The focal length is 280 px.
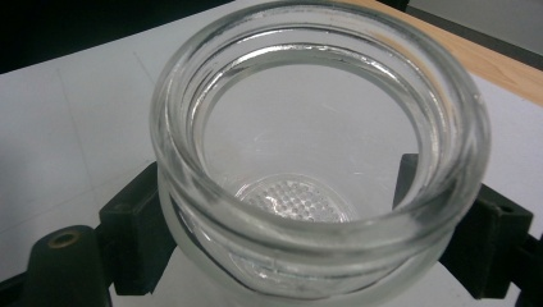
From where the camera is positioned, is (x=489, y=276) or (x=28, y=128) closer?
(x=489, y=276)

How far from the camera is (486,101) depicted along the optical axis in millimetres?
283

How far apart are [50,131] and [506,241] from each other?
359 mm

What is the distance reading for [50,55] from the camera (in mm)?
386

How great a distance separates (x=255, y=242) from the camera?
61mm

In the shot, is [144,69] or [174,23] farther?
[174,23]

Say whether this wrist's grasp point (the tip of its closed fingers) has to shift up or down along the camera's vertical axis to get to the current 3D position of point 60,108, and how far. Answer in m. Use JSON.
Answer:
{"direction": "up", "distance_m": 0.056}

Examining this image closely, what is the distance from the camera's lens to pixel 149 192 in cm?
7.1

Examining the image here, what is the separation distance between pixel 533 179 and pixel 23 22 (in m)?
0.584

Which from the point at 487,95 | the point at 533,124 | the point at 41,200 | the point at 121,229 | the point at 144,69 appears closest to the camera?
the point at 121,229

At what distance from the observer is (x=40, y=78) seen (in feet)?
1.117

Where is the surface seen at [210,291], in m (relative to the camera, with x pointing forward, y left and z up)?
(0.180, 0.039, -0.089)

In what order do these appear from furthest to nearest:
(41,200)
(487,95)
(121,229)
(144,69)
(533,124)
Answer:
(144,69), (487,95), (533,124), (41,200), (121,229)

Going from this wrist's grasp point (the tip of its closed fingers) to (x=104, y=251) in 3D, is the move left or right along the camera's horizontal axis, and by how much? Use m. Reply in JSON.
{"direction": "left", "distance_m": 0.047}

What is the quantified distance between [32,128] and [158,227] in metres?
0.309

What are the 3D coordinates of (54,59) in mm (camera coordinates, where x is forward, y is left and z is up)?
(368, 289, 125)

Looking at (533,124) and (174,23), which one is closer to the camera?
(533,124)

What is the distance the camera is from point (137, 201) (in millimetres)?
67

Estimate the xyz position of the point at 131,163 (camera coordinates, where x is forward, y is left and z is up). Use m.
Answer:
(0.254, 0.128, -0.009)

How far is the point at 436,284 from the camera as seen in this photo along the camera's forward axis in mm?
176

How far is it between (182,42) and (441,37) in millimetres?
349

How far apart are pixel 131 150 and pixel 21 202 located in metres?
0.094

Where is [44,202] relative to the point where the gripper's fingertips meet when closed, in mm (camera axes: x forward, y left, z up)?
(119, 199, -35)

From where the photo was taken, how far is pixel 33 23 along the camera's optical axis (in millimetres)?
367

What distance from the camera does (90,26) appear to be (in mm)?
394

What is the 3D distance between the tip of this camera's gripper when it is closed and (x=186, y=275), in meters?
0.125

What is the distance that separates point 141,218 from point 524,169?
0.290 meters
